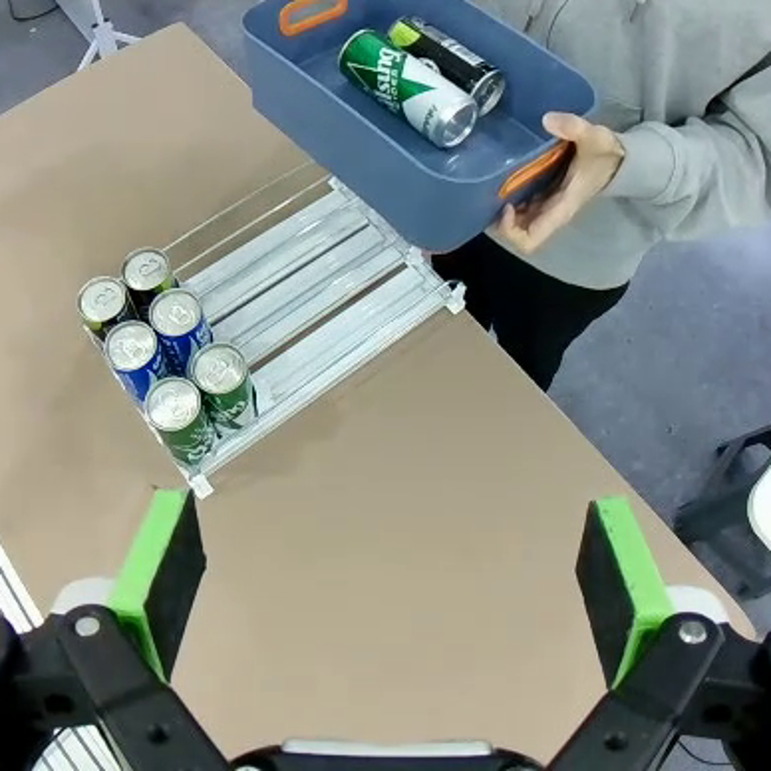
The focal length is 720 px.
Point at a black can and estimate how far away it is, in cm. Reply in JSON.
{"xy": [440, 50], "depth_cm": 61.1}
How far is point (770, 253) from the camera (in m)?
2.066
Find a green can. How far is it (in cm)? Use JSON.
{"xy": [412, 90], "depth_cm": 59.4}
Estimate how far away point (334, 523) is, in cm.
72.4
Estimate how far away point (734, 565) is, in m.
1.580
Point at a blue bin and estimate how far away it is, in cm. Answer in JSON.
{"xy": [440, 195], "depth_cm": 51.2}
